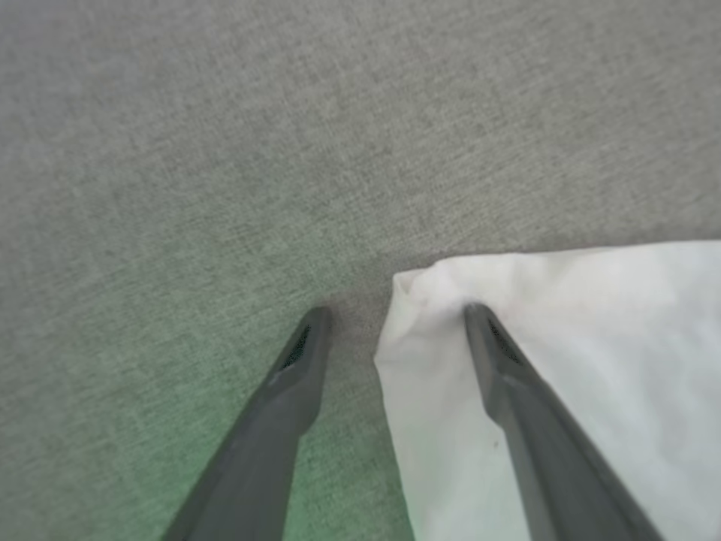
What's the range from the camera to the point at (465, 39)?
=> 97 millimeters
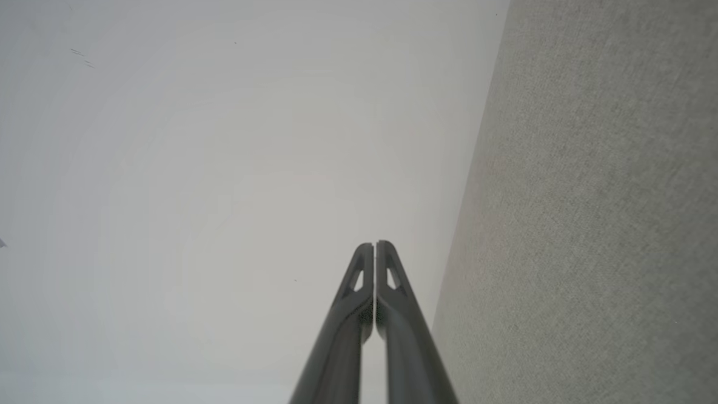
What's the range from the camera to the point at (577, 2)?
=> 183 millimeters
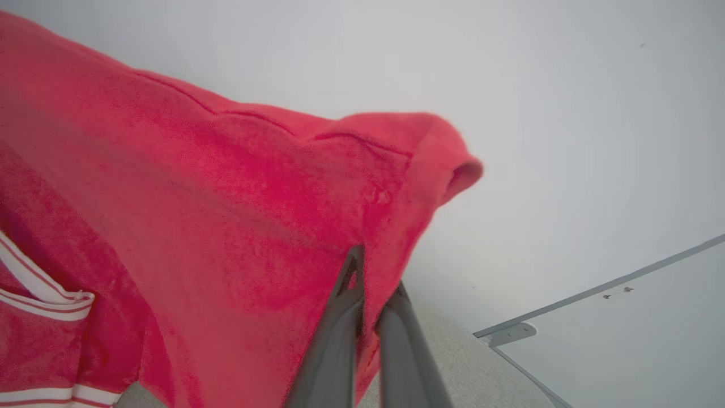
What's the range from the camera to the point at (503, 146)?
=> 371 millimeters
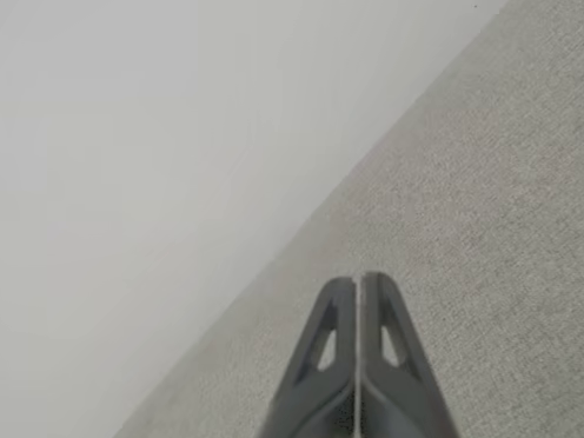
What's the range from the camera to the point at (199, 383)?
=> 463 millimeters
